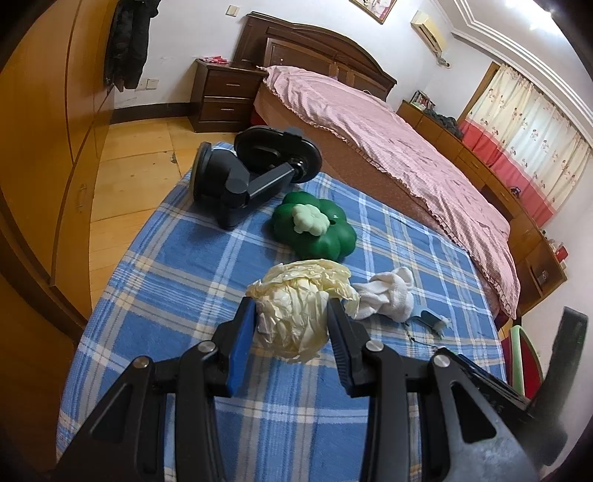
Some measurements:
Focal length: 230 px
If you start at the crumpled cream paper ball seen at [297, 315] and move toward the green clover-shaped container seen at [315, 226] in the picture, do you go down or up? Format: JSON
=> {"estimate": "up"}
To bring the blue plaid cloth seen at [178, 274] to the crumpled cream paper ball seen at [297, 315], should the robot move it toward the left or the right side of the image? Format: JSON
=> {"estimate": "right"}
in the frame, does the green clover-shaped container seen at [315, 226] sit left or right of the blue plaid cloth seen at [178, 274]? Format: JSON
=> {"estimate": "right"}
Does the green clover-shaped container seen at [315, 226] measure more than 3.7 centimetres in width? Format: JSON
=> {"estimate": true}
The black hinged stand seen at [264, 187] doesn't move, so does the crumpled cream paper ball seen at [297, 315] have to travel farther from the camera or closer to the camera to get to it? Format: JSON
=> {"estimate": "farther"}
Does the black hinged stand seen at [264, 187] need to move down or up in the image so that it reaches the crumpled cream paper ball seen at [297, 315]? Format: JSON
=> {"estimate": "down"}
